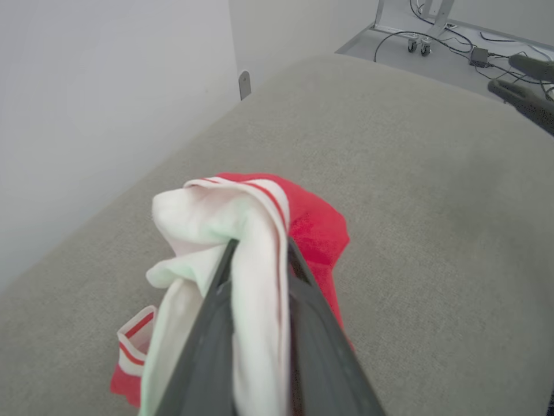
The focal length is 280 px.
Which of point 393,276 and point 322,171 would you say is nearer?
point 393,276

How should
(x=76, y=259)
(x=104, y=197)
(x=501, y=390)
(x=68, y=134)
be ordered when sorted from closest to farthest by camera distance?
(x=501, y=390) → (x=76, y=259) → (x=68, y=134) → (x=104, y=197)

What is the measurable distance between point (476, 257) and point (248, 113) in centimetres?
37.8

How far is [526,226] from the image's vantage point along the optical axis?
34.5 centimetres

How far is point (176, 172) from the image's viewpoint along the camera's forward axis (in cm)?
39.1

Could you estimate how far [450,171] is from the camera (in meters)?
0.383

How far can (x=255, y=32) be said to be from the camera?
0.650m

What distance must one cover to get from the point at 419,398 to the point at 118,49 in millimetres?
557

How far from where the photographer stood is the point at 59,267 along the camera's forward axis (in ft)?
1.001

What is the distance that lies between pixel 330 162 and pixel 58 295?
14.02 inches

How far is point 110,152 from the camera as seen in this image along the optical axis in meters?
0.469

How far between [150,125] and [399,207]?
444mm

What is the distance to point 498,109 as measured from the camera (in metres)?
0.471

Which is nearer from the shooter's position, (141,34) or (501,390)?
(501,390)

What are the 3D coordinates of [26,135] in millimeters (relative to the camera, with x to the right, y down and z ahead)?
(-335, -97, 351)

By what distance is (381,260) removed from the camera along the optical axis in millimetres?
303

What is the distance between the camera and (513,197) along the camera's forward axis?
0.366 m

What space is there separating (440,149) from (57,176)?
0.571 metres

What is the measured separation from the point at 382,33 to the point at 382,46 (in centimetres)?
7.3

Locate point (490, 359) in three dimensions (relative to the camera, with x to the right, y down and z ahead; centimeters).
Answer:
(19.4, 13.8, 26.1)

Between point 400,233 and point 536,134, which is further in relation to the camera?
point 536,134

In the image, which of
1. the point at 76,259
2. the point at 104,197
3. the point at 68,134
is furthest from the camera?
the point at 104,197

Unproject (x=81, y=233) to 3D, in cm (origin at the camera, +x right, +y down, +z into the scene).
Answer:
(-24.0, 3.2, 33.3)
